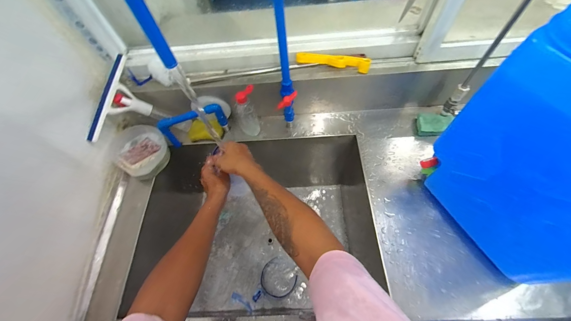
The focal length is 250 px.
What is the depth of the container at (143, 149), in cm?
71.6
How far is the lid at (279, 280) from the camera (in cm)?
89.5
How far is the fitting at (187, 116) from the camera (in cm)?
72.4
